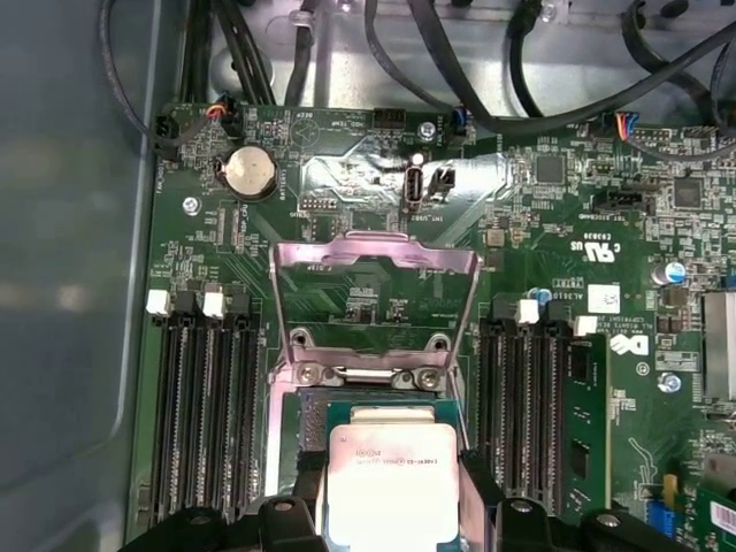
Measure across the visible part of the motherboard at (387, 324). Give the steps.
Physical size ≈ 22.1 cm
Edge pixels: (147, 319), (727, 332)
Size in the image = √((727 − 147)² + (332 − 319)²) = 580 px
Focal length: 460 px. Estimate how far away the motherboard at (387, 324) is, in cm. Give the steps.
Depth = focal length × physical size / size in the image = 460 × 22.1 / 580 = 17.5 cm
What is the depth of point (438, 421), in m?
0.154
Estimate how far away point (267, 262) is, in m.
0.182
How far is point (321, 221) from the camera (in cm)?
18.5
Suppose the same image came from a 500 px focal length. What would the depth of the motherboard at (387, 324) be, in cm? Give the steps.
Depth = focal length × physical size / size in the image = 500 × 22.1 / 580 = 19.1 cm
